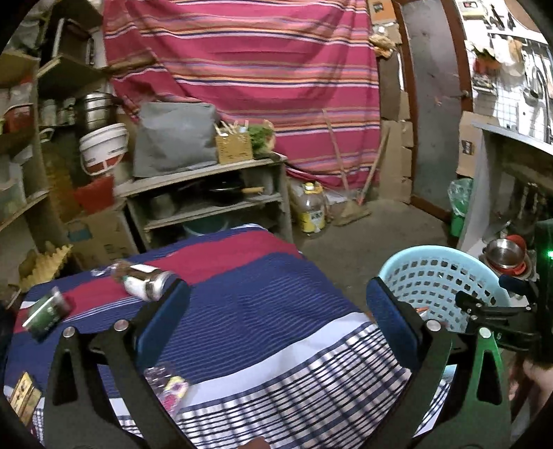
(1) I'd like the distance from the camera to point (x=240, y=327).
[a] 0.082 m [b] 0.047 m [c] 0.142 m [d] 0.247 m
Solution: [d]
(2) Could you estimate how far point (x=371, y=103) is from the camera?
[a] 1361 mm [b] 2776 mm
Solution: [a]
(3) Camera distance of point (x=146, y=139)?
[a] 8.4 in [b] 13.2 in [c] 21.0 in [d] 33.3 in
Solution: [d]
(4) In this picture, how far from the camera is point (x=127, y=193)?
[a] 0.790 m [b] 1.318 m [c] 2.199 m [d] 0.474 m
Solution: [a]
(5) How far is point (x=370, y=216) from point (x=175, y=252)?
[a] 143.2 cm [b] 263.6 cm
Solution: [a]
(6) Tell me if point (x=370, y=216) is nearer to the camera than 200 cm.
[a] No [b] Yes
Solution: [b]
